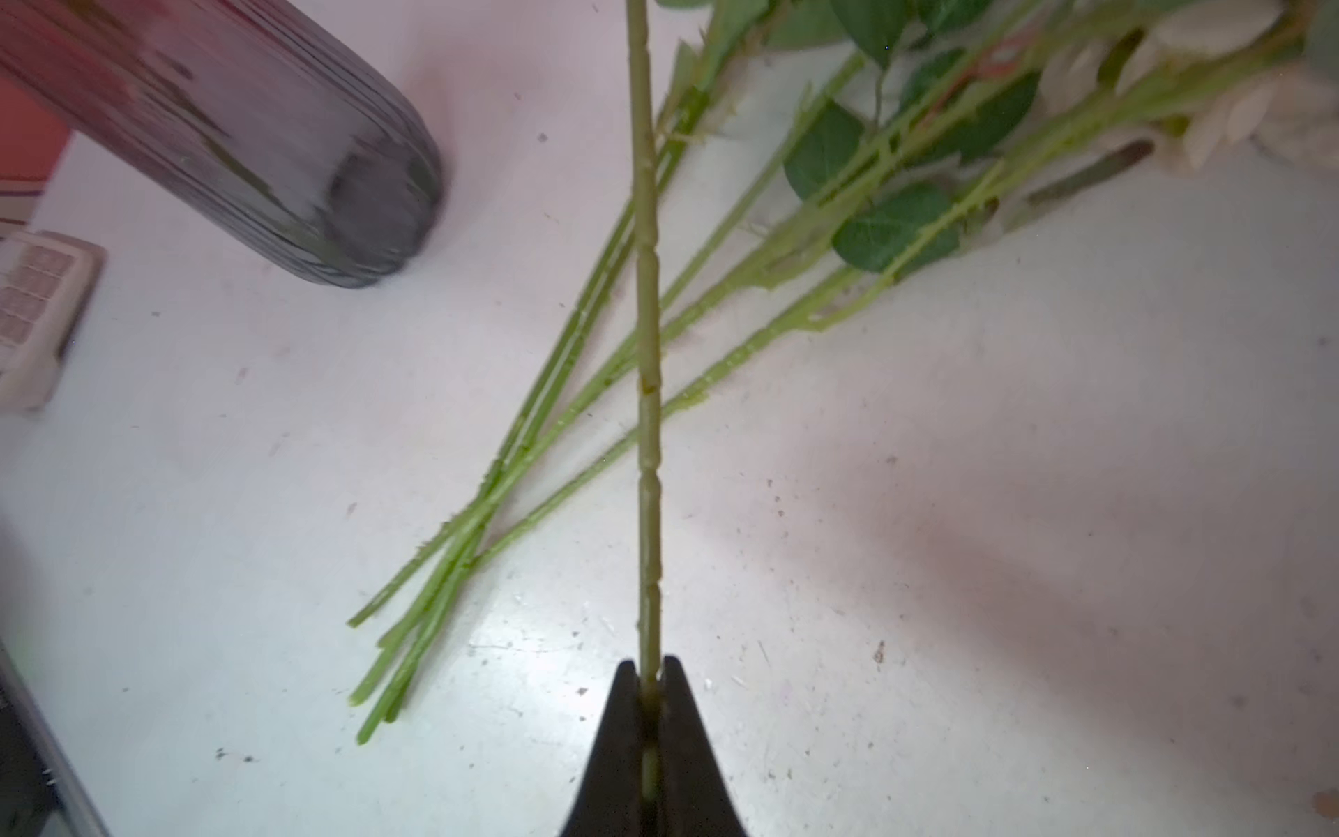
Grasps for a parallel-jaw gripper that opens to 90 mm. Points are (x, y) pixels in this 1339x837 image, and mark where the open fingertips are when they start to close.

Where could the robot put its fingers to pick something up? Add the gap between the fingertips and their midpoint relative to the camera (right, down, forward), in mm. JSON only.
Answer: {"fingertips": [[483, 465], [573, 537]], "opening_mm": 55, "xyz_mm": [-50, 34, 204]}

